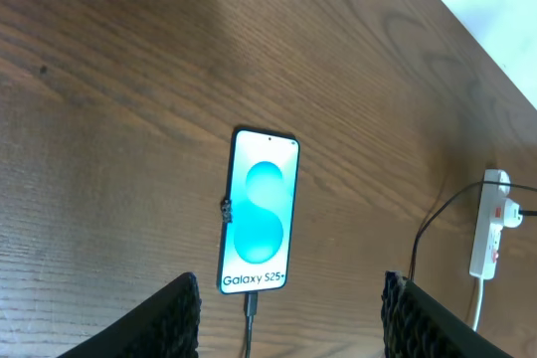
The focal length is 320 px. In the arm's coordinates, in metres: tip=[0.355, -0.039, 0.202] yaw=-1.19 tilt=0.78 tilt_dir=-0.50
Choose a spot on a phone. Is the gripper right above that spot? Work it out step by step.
Phone: pixel (265, 149)
Where the gripper would land: (138, 220)
Gap right in the image ≈ 0.111 m
Gap up in the image ≈ 0.063 m
Image right, in the arm's axes = (cos(yaw), sin(yaw)) = (cos(-1.19), sin(-1.19)) = (0.372, -0.928)
Image up, in the arm's axes = (-sin(yaw), cos(yaw)) = (0.928, 0.372)
Move = gap right × image right + gap up × image up = 0.111 × (0.372, -0.928) + 0.063 × (0.928, 0.372) = (0.100, -0.080) m
Target = tip + move = (0.355, -0.039) + (0.100, -0.080) = (0.455, -0.119) m
Length of the move = √(0.100² + (-0.080)²) = 0.128 m
Lined up (within 0.02 m)? 0.128 ≥ 0.02, so no
